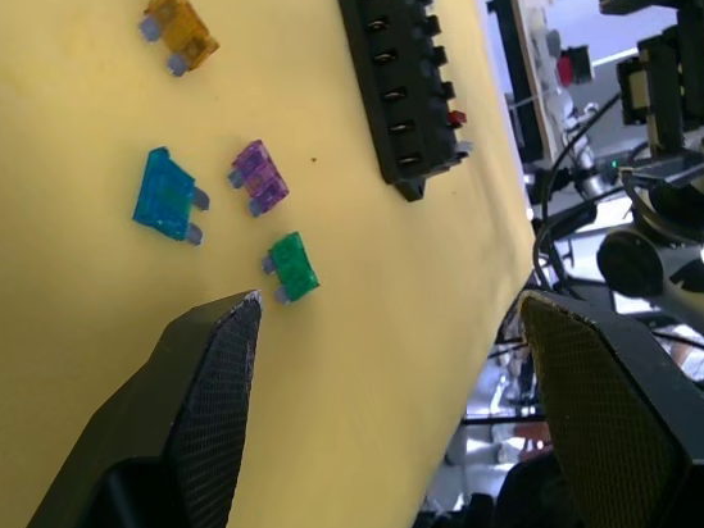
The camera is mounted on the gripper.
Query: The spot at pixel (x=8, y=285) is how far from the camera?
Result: 8.4 centimeters
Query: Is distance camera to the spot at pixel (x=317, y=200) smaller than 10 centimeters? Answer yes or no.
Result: no
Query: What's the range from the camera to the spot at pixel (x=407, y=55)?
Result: 22.5 centimeters
